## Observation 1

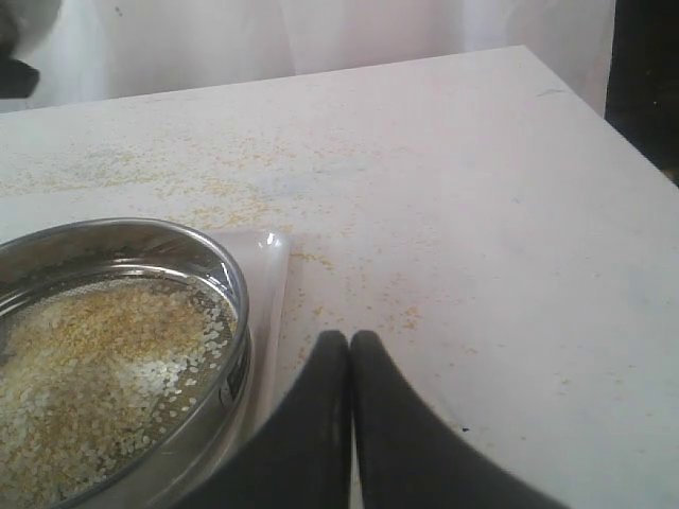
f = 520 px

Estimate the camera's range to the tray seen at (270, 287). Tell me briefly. Looks like 36.6 cm.
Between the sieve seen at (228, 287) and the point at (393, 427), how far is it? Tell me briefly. They're about 26.7 cm apart.
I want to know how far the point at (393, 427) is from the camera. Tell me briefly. The depth is 7.7 cm.
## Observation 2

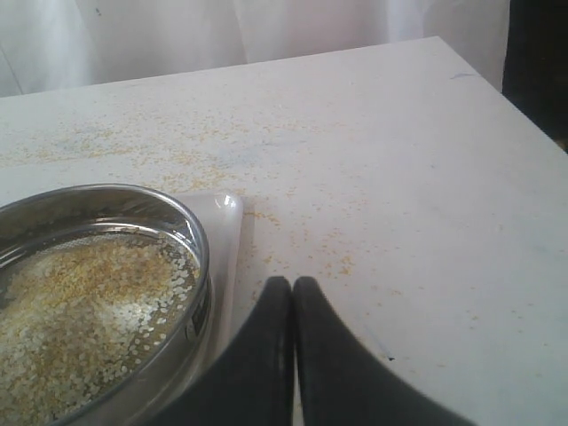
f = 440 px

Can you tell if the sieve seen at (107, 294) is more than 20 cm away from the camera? yes
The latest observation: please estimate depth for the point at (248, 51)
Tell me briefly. Depth: 71.5 cm.
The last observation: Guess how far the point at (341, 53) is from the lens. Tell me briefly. Close to 66.8 cm.
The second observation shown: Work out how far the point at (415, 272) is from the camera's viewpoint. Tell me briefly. About 31.8 cm from the camera.
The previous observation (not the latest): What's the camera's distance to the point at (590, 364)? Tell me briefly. Roughly 29.0 cm.
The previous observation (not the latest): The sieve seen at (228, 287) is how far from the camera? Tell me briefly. Estimated at 33.3 cm.
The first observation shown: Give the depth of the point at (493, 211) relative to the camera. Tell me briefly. It's about 40.8 cm away.
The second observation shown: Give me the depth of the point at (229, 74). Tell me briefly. 66.1 cm, roughly.
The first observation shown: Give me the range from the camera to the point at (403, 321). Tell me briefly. That's 33.1 cm.
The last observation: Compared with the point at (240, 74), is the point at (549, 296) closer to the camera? yes
